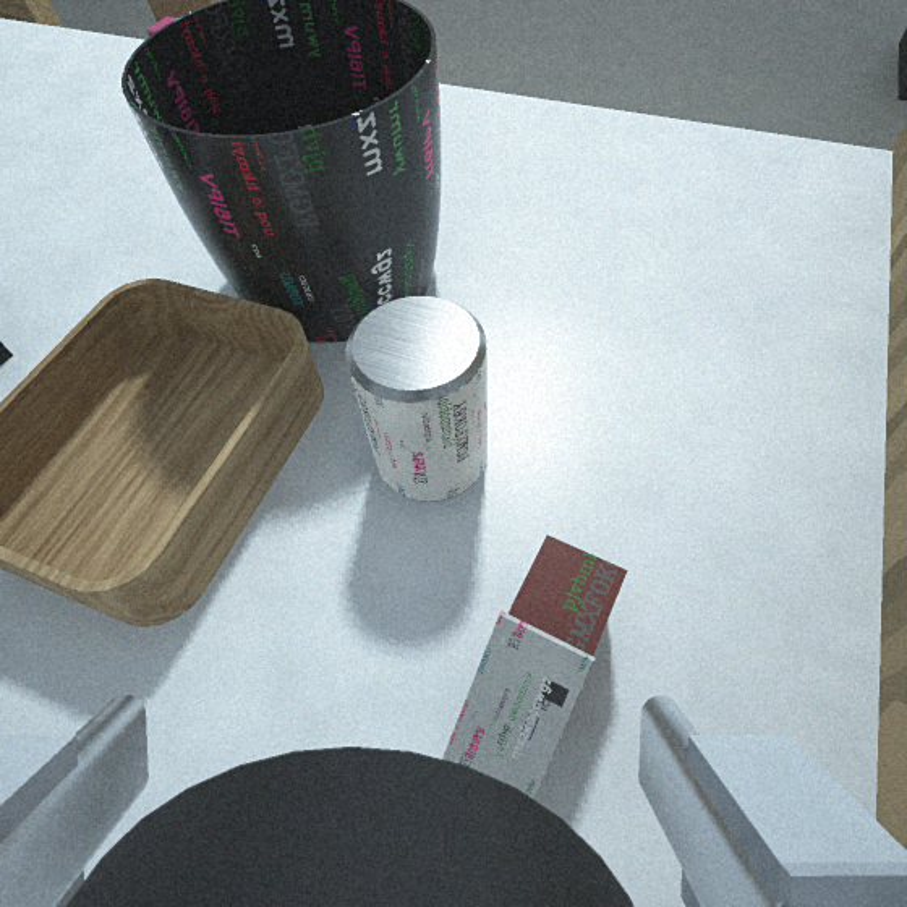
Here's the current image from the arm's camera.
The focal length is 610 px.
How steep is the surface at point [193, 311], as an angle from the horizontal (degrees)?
90 deg
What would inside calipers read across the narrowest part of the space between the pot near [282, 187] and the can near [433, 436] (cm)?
7.2 centimetres
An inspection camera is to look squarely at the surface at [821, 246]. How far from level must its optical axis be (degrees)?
90 deg
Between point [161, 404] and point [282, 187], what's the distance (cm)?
18.6 centimetres
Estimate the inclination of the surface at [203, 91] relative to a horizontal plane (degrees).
89 deg
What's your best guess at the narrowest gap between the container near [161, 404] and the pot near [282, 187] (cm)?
1.1 centimetres
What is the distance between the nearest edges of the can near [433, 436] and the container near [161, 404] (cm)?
5.4 centimetres
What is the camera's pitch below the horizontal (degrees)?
57 deg
